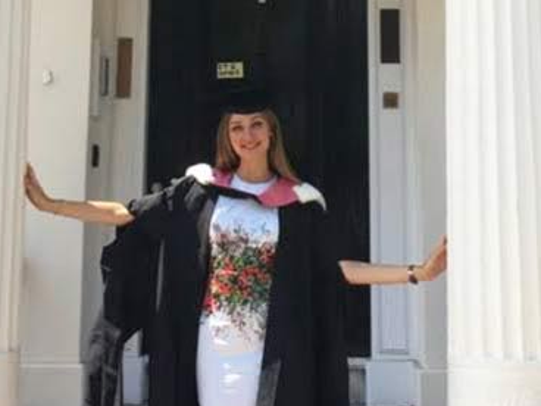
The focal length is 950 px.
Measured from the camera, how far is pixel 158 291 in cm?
320

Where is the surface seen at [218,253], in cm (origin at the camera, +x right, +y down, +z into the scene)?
(-17, 17, 310)

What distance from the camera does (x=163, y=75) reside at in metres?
5.02

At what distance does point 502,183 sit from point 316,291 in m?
0.72

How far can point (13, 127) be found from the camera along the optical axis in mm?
3088

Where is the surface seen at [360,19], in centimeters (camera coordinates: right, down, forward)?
(48, -97, 504)

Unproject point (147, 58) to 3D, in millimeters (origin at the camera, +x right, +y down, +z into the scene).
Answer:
(-643, -758, 4945)

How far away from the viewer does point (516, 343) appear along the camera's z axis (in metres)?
2.97

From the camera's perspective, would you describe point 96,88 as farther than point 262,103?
Yes

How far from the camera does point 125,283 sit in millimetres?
3273

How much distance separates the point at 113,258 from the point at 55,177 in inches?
55.1

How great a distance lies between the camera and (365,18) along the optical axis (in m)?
5.03

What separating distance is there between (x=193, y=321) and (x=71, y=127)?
1793mm

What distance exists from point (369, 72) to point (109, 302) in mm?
2268

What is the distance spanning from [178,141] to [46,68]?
0.79m

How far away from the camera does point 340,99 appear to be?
197 inches

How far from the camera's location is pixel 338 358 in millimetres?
3258

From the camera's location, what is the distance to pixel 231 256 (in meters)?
3.09

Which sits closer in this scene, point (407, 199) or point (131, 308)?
point (131, 308)

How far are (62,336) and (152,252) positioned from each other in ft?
4.60

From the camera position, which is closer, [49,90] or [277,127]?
[277,127]
